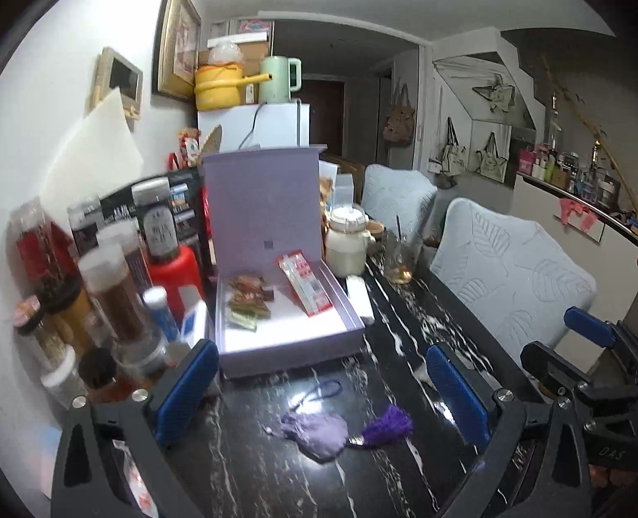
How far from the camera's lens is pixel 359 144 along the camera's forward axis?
3353 millimetres

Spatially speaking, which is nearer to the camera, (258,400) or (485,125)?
(258,400)

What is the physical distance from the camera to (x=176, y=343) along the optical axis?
23.8 cm

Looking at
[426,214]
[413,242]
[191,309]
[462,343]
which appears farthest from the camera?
[426,214]

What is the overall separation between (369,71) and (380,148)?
43.45 inches

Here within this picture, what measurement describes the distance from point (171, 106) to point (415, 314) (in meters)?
1.08

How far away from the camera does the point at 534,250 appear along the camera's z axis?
0.40 metres

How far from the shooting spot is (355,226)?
1.660 feet

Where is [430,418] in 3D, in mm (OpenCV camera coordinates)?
(154, 217, 268)

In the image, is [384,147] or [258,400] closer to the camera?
[258,400]

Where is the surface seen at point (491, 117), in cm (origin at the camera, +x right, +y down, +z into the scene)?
(171.9, -144.3, 177.2)

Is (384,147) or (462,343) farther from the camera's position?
(384,147)

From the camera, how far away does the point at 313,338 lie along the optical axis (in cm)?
33.7

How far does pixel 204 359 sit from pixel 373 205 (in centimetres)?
97.7

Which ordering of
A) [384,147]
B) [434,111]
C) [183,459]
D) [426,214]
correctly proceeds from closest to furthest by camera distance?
[183,459]
[426,214]
[434,111]
[384,147]

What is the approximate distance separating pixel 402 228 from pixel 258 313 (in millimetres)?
583

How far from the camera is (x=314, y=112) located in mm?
3418

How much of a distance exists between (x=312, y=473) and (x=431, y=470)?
5.72 inches

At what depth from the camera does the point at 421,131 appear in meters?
1.76

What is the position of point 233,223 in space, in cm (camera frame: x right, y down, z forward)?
(-16.4, -6.8, 46.0)

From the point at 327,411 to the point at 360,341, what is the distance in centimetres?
12.3

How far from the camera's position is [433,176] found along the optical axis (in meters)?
1.96

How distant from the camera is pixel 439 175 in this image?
6.373 ft
